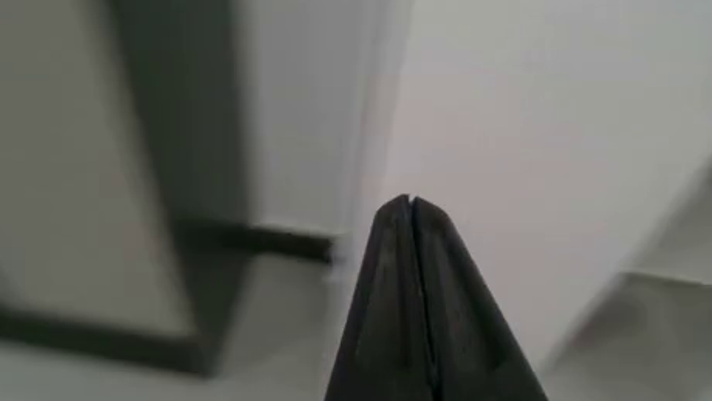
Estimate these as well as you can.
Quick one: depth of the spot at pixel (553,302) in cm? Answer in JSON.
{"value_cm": 45.2}
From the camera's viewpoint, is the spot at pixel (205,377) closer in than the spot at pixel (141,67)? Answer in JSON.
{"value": false}
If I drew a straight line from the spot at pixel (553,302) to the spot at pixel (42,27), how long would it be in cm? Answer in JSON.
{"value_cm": 46.0}
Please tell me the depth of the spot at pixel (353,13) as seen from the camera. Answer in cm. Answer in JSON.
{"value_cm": 61.3}
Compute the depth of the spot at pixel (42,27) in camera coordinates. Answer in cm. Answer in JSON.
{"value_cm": 35.8}
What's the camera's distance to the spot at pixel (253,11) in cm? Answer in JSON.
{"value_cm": 63.2}
